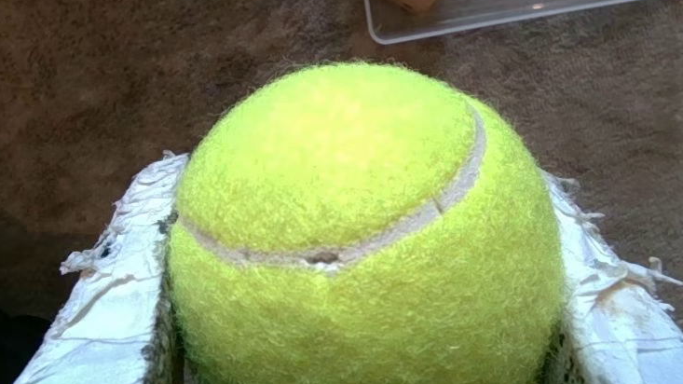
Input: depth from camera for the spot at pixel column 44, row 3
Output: 0.478 meters.
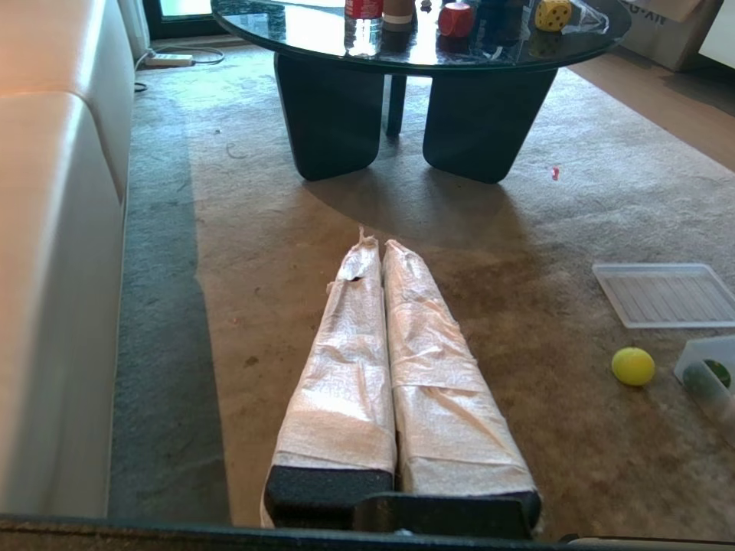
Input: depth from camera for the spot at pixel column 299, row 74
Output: 1.120 meters.
